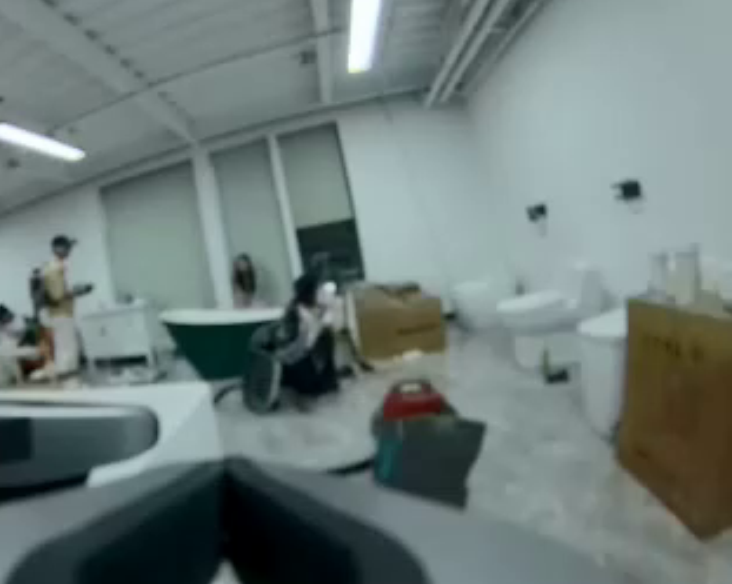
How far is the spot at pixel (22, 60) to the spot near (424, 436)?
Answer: 3.4 m.
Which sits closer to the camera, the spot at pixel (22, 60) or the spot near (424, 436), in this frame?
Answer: The spot near (424, 436).
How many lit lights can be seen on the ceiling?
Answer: Two lit lights can be seen on the ceiling.
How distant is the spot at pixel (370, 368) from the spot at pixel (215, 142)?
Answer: 3.3 m.
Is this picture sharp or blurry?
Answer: Blurry
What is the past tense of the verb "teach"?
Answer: Taught
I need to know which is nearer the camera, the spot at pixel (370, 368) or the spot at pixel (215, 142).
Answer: The spot at pixel (370, 368).
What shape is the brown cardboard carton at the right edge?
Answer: It is a rectangular box shape.
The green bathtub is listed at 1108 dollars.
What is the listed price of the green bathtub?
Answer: 1108 dollars
